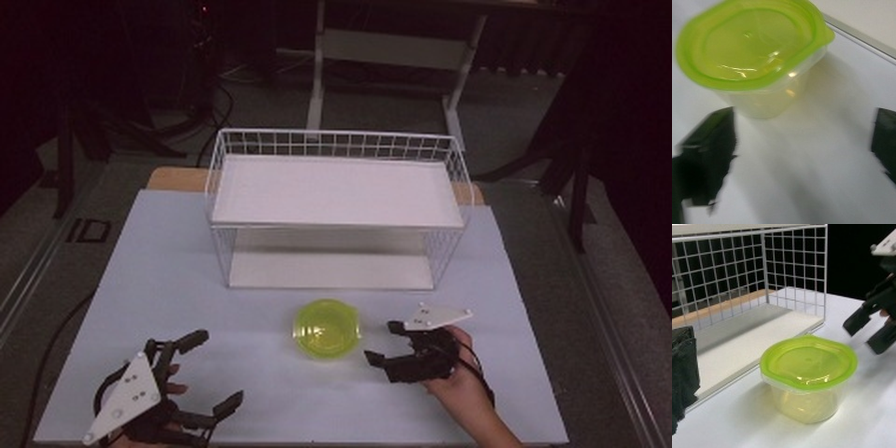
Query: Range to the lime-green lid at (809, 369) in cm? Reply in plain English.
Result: I'd say 27.5 centimeters.
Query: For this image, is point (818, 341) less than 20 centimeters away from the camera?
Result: no
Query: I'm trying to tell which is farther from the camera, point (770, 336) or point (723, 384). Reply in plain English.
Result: Looks like point (770, 336).
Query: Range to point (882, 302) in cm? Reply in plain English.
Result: Roughly 35.0 centimeters from the viewpoint.
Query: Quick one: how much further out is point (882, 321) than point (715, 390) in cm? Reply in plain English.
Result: My estimate is 18.6 centimeters.
